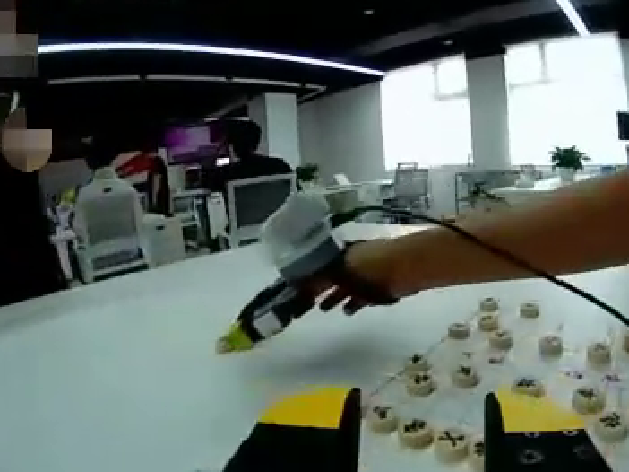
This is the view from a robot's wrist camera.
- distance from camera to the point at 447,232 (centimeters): 35.2
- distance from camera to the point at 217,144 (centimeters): 331.8
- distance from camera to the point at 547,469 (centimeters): 5.9
